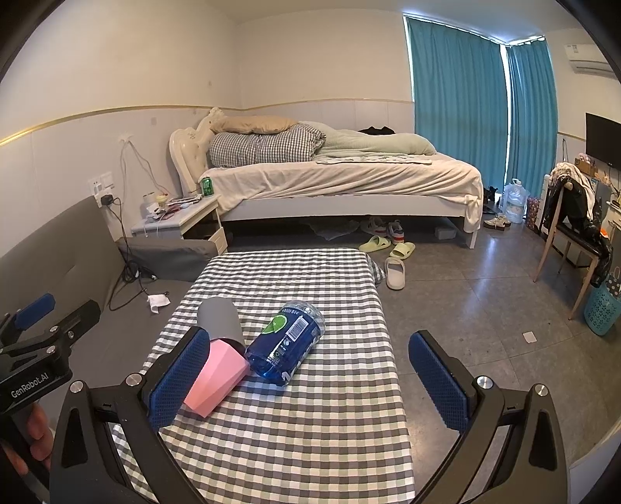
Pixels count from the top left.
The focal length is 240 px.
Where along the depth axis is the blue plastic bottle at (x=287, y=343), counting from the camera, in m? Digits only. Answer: 0.279
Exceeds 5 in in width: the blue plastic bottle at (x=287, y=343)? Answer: no
